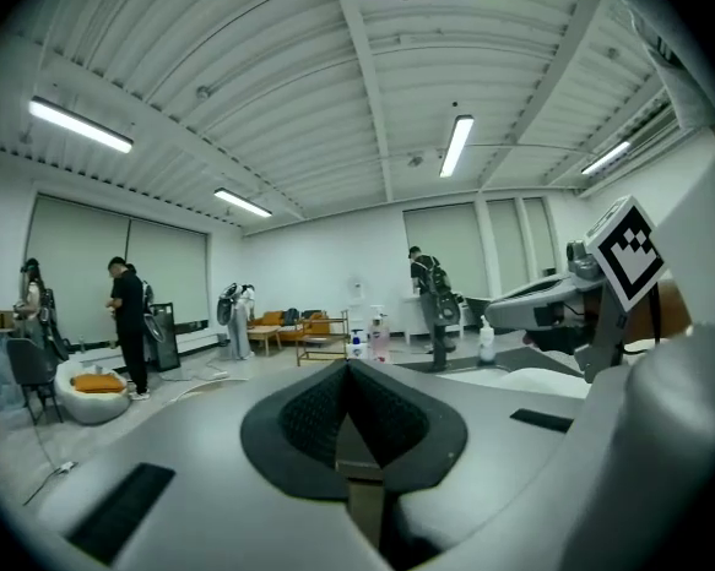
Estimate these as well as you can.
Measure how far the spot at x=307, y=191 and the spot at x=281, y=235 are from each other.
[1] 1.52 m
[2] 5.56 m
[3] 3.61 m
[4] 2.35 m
1
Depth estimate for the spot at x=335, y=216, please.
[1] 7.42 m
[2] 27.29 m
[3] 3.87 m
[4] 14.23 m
3
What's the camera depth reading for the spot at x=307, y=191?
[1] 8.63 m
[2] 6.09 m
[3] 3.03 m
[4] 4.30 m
3
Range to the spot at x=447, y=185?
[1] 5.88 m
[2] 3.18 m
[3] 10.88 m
2
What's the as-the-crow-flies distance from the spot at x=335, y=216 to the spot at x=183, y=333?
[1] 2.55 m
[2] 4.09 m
2
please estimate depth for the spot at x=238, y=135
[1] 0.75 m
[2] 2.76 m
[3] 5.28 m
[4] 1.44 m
4
